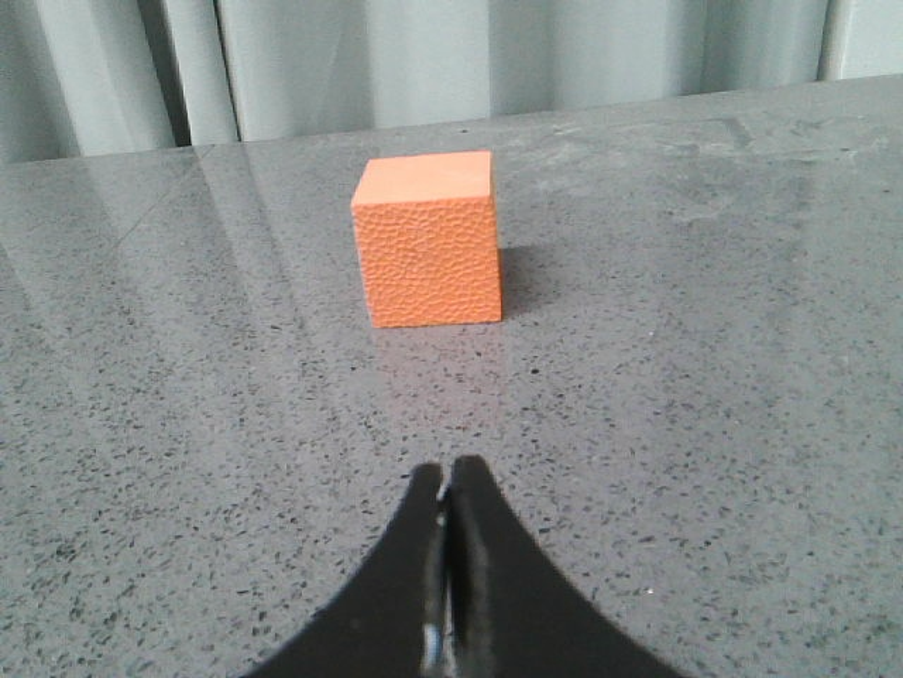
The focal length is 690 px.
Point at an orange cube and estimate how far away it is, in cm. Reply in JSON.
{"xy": [421, 208], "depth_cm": 28.2}
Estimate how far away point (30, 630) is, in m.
0.19
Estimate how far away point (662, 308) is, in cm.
30.5
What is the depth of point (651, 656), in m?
0.06
